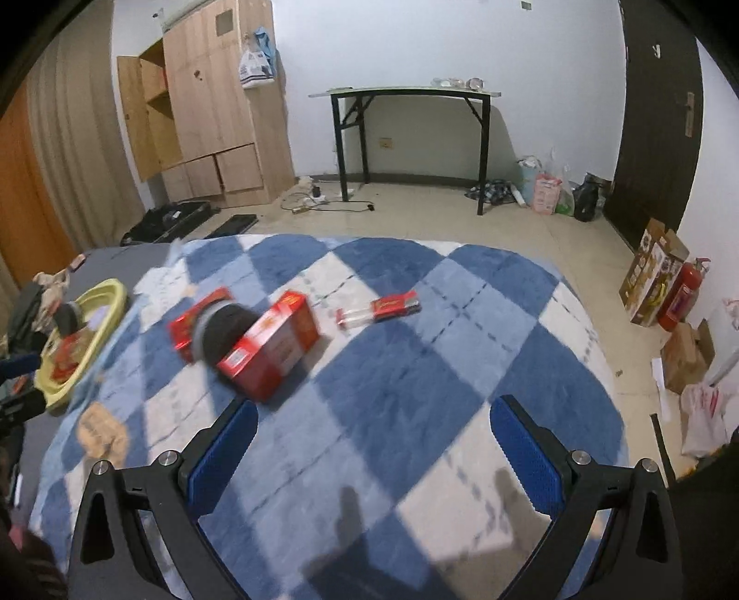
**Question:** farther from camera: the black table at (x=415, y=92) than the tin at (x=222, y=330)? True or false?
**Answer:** true

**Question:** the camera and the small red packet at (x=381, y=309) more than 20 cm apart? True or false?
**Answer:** true

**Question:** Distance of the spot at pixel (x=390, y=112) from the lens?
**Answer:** 160.4 cm

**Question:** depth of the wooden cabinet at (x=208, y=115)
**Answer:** 138.4 cm

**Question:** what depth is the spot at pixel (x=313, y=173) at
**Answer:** 206.5 cm

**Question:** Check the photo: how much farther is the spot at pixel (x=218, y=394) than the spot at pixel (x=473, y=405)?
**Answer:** 4.8 cm

